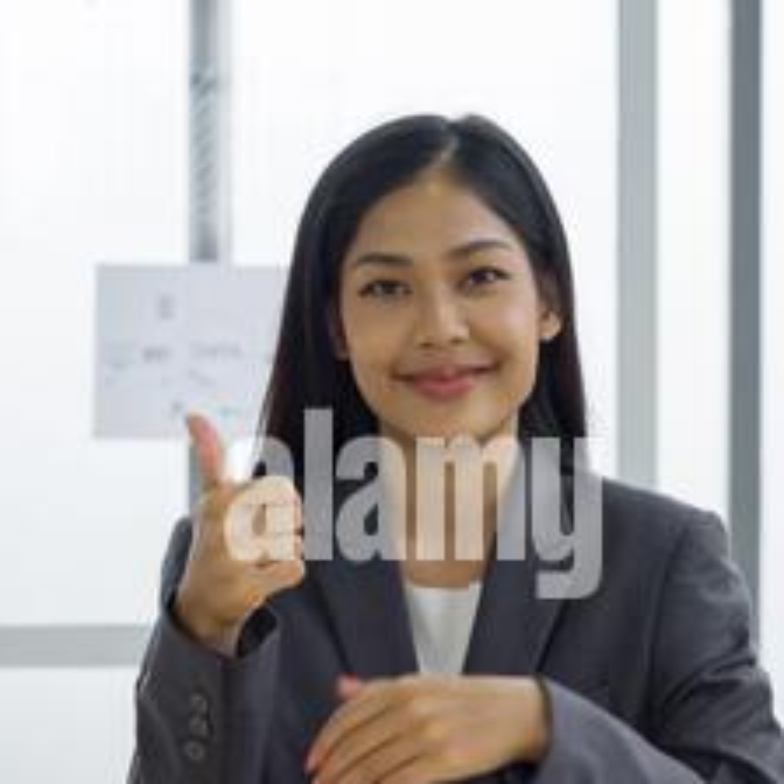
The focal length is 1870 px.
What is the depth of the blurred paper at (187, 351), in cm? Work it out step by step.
Endpoints: (93, 351), (273, 351)
Actual span ≈ 27.9 cm
Apparent span = 273 − 93 = 180 px
Distance = focal length × actual span / apparent span = 1870 × 27.9 / 180 = 289.9 cm
